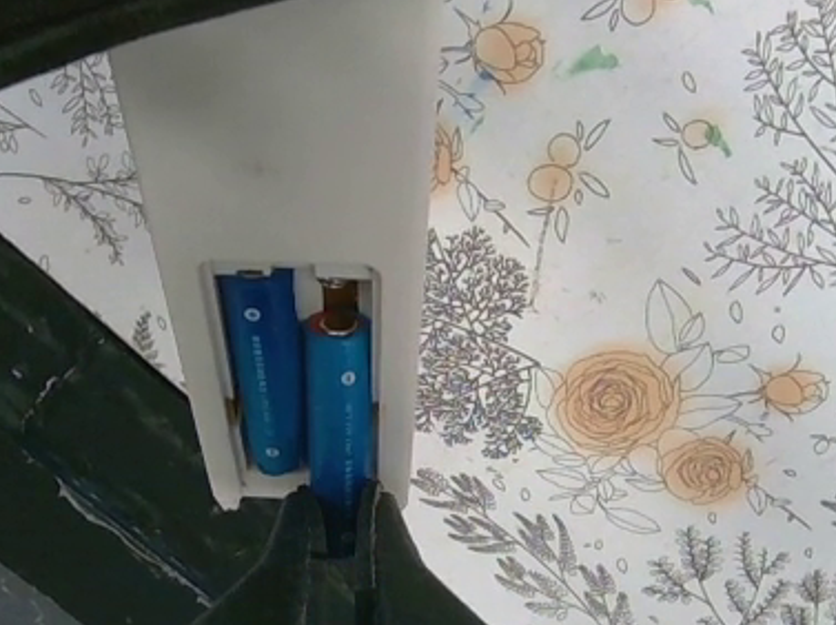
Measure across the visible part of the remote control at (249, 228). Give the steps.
True size ≈ 3.5 cm
Edge pixels: (147, 228), (426, 228)
Size in the image = 426 - 147 = 279 px
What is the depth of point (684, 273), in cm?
26.3
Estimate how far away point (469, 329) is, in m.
0.281
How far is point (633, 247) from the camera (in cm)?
26.1
